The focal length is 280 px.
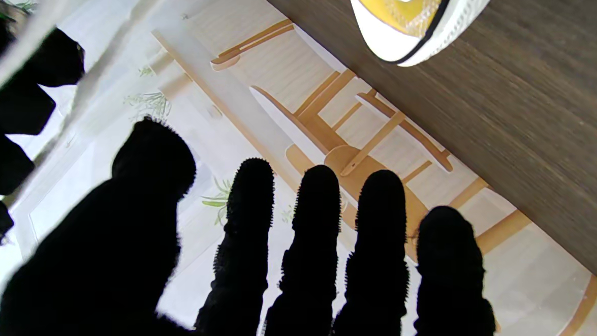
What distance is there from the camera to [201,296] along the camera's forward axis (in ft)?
1.106

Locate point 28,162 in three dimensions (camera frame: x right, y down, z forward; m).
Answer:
(-0.120, -0.003, 0.121)

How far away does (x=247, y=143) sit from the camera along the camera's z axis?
1.180 ft

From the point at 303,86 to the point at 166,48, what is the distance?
23.7 centimetres

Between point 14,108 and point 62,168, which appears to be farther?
point 62,168

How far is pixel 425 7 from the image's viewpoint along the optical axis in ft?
0.371

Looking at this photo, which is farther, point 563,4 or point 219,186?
point 219,186

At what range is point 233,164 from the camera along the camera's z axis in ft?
1.173

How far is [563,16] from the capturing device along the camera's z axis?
0.379ft

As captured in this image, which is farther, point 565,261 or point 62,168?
point 62,168

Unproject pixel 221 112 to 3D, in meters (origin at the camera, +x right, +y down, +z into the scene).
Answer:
(-0.106, -0.076, 0.382)

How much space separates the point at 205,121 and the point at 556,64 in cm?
35.5

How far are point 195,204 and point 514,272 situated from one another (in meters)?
0.354

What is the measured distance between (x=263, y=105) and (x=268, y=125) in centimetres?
3.1

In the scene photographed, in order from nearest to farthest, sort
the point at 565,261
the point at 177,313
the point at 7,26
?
the point at 7,26, the point at 565,261, the point at 177,313

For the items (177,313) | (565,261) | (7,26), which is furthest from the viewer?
(177,313)

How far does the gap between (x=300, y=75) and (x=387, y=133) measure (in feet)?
0.462

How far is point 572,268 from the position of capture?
240 mm

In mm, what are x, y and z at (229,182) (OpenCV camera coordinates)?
(-88, 19, 355)

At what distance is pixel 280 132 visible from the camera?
0.354 meters

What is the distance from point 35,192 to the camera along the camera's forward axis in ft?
1.436

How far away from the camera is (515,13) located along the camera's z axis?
0.132 meters

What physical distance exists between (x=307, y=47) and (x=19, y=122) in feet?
1.107
